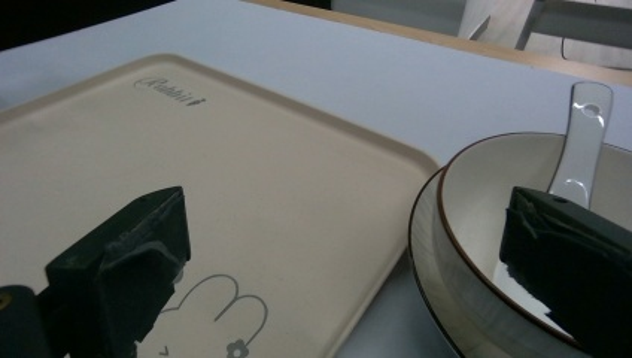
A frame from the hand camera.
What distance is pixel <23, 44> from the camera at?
0.489 m
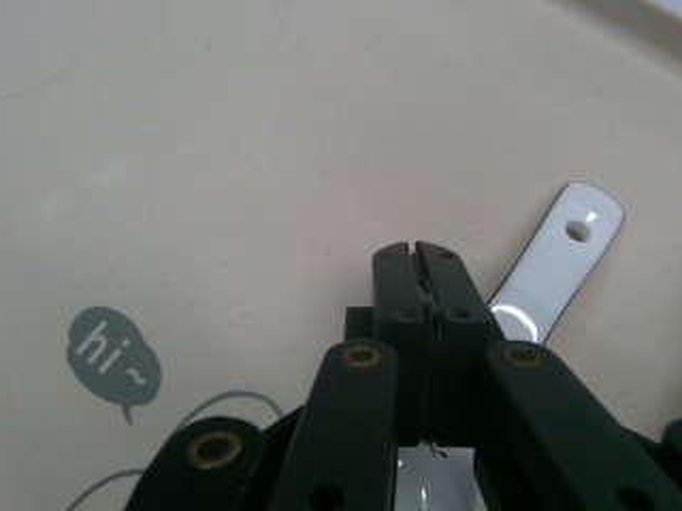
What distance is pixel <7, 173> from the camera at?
0.151 m
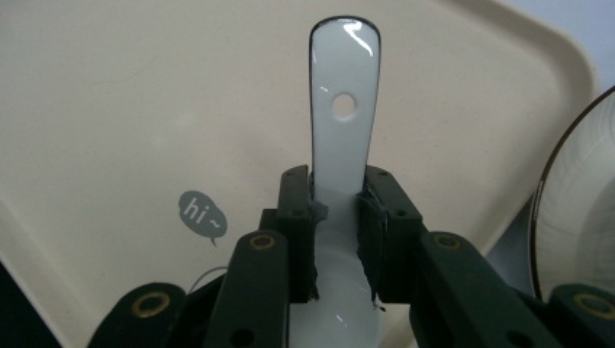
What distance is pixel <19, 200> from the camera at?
0.183 m
